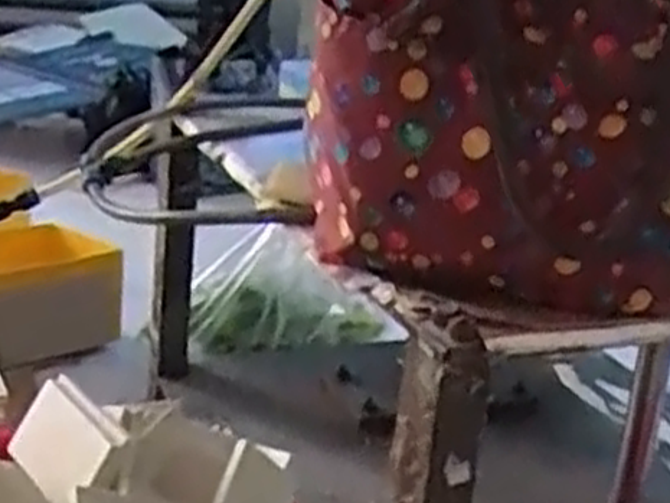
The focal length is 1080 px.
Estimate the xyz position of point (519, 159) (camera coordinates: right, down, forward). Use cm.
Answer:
(9.6, -4.8, 56.4)

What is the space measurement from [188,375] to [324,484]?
231mm

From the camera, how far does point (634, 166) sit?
56.8 centimetres

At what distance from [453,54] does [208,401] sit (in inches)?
22.60

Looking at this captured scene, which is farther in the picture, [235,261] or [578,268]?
[235,261]

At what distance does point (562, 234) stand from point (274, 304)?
631mm

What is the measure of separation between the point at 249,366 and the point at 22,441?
489 mm

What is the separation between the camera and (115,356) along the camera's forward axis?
1.285 meters

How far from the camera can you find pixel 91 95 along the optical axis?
78.73 inches

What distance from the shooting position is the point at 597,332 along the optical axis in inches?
22.76

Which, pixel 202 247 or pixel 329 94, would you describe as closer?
pixel 329 94

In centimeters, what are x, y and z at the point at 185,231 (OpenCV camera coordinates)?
(-14.1, -1.9, 102.4)

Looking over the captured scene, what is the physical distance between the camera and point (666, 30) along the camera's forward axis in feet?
1.931

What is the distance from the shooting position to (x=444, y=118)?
1.859 feet

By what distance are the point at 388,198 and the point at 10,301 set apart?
0.731 meters

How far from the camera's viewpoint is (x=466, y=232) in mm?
585

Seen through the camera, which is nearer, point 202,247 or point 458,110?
point 458,110

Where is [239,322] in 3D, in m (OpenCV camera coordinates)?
(-0.103, 0.076, 1.174)

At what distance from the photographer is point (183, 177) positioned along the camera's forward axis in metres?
0.997

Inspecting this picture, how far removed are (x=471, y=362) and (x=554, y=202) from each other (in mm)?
96

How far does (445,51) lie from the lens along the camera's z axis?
1.876ft
